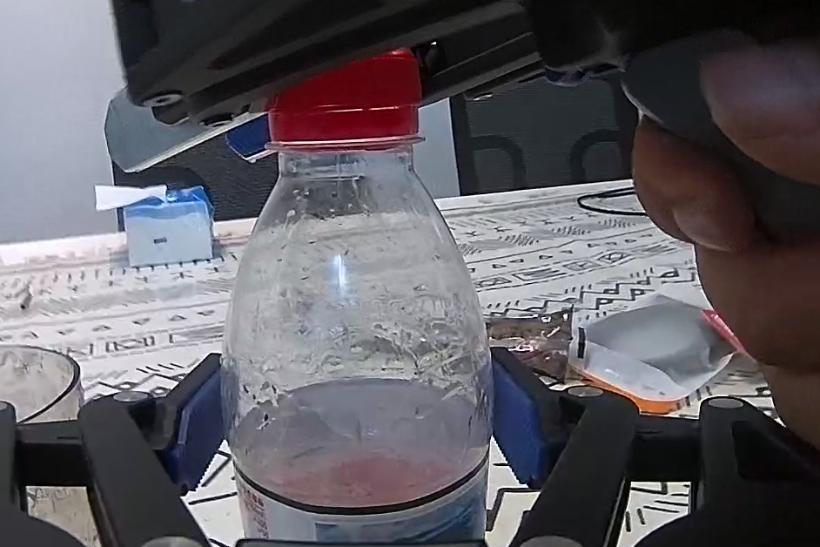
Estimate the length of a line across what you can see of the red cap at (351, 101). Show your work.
Actual size ≈ 2.7 cm
Endpoints: (268, 112), (420, 93)
Size in the image = √((420 - 268)² + (112 - 93)²) = 153 px
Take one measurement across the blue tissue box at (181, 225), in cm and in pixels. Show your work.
Actual size ≈ 11.0 cm
Endpoints: (125, 231), (213, 222)
Size in the image = √((213 - 125)² + (231 - 222)²) = 88 px
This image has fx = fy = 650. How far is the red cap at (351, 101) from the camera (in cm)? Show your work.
Distance from the camera = focal length · actual size / size in the image = 650 · 2.7 / 153 = 11.5 cm
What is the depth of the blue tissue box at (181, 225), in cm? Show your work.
Distance from the camera = focal length · actual size / size in the image = 650 · 11.0 / 88 = 81.2 cm
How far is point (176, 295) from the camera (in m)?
0.614
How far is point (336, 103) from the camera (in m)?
0.108
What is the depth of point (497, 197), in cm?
112.0
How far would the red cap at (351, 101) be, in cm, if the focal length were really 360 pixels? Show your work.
Distance from the camera = focal length · actual size / size in the image = 360 · 2.7 / 153 = 6.4 cm
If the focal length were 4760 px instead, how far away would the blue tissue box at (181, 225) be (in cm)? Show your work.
Distance from the camera = focal length · actual size / size in the image = 4760 · 11.0 / 88 = 595.0 cm
